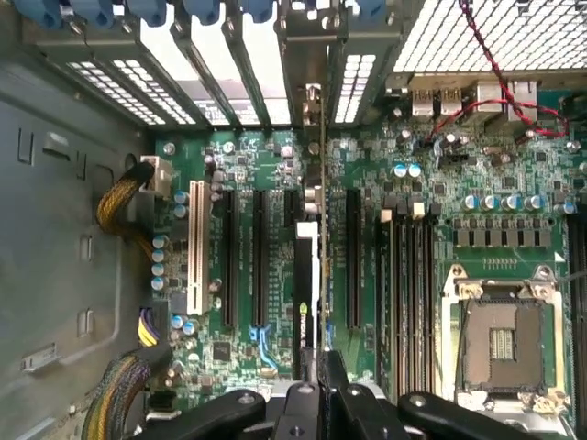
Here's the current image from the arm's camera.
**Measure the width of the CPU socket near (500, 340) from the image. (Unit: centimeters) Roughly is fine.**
roughly 5 cm

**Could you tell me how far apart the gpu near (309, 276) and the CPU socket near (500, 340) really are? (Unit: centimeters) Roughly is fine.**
~15 cm

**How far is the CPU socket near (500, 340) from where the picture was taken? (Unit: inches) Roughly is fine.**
Around 9 in.

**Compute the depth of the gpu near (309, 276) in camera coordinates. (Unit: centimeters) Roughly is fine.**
17 cm or so.

